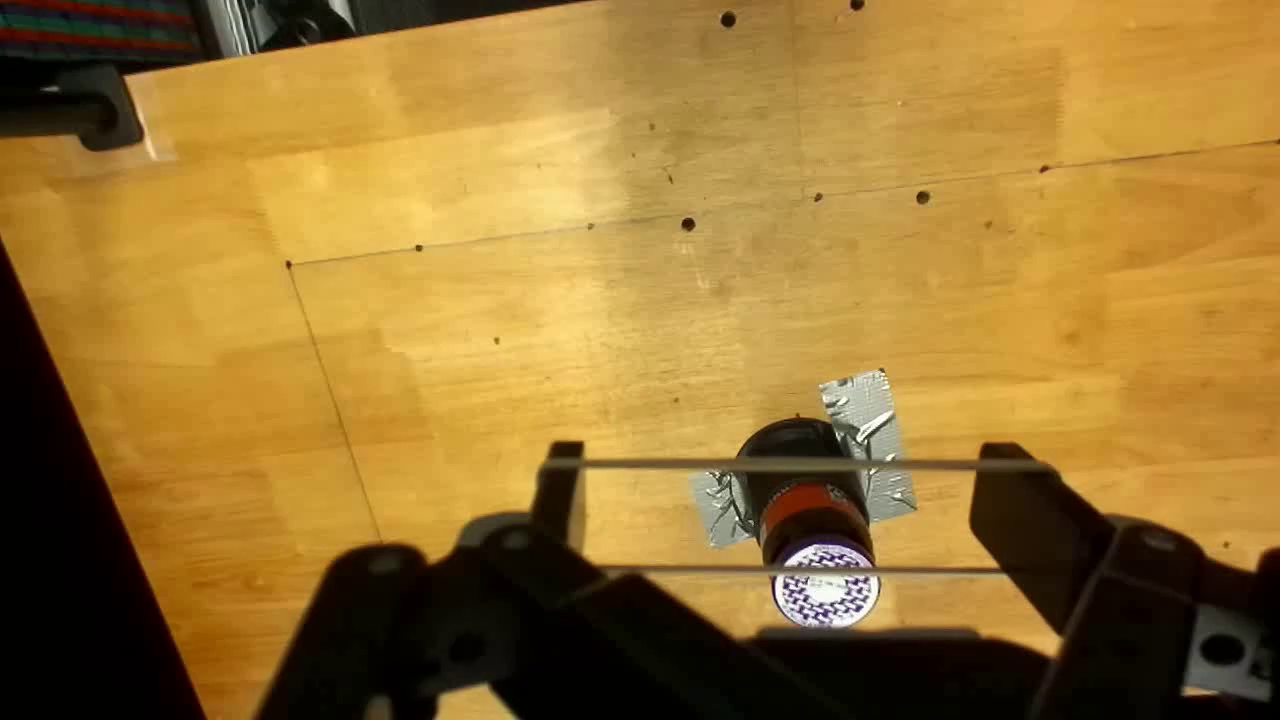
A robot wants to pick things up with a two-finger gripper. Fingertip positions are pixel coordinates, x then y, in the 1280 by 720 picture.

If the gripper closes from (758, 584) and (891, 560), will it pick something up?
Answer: Yes

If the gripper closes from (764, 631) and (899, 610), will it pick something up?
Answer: No

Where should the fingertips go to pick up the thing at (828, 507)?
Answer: [[754, 561], [881, 540]]

